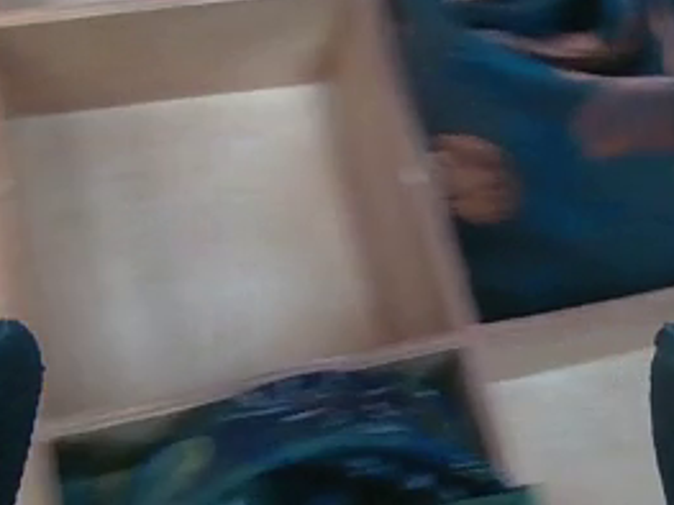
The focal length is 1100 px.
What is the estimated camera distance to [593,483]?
25.7 cm

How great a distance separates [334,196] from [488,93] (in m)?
0.070

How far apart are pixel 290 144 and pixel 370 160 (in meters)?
0.026

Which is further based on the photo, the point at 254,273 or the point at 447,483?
the point at 254,273

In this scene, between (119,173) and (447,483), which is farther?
(119,173)

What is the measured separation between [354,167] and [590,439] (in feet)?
0.282

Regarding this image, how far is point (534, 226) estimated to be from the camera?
21.9 centimetres

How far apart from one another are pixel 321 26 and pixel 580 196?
7.7 cm

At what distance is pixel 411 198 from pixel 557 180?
3.1cm

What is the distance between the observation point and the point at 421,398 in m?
0.197

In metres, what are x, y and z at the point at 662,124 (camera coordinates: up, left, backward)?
(0.025, -0.064, -0.212)

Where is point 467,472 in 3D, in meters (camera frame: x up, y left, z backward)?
(-0.036, -0.021, -0.179)

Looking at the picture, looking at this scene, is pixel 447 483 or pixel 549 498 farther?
pixel 549 498

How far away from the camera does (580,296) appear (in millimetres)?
223

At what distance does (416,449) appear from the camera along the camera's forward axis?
18.0cm

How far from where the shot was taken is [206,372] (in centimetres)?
25.2

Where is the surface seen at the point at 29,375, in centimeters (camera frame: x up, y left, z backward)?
(-1.6, 4.1, -14.9)

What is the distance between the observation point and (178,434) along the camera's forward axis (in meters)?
0.199

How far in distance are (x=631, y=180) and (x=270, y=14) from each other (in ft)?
0.293

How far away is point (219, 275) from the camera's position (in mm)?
260

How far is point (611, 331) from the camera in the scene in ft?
0.750
